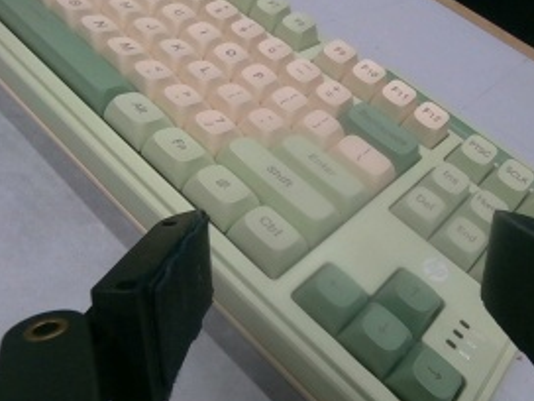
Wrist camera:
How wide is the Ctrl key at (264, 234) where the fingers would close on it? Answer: 2.3 cm
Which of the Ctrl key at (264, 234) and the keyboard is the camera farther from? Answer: The keyboard
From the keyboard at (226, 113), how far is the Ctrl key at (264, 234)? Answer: 6.3 cm
